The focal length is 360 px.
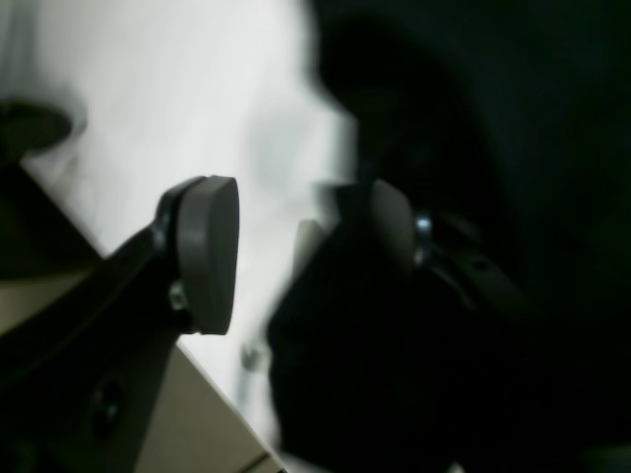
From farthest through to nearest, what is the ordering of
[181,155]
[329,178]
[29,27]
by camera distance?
[29,27] > [181,155] > [329,178]

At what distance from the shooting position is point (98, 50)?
30.1 cm

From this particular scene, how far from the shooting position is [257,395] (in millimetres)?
233

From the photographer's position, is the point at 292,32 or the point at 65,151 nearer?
the point at 292,32

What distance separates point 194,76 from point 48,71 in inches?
8.67

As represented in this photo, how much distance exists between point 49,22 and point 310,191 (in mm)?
347

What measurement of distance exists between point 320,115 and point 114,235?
0.22m

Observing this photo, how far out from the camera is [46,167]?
365 millimetres

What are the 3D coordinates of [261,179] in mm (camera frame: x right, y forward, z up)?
(-33, 218, 34)

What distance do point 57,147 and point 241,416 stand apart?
31.6 centimetres

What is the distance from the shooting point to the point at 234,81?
0.22 m

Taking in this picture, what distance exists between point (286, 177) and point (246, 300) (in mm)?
84

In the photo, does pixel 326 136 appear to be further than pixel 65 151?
No

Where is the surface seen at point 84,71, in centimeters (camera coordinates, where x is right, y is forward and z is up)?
(-20.8, 31.4, 14.8)

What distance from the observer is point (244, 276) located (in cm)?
23.2

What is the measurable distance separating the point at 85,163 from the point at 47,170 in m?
0.08

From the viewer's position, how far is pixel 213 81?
0.763 feet

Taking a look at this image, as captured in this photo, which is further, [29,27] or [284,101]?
[29,27]

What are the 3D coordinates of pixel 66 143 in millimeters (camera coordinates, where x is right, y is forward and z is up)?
(-243, 340, 91)

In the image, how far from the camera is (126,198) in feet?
0.97

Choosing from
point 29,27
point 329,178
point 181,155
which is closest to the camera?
point 329,178

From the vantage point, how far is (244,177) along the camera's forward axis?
0.740ft

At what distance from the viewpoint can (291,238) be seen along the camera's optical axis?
21.0cm
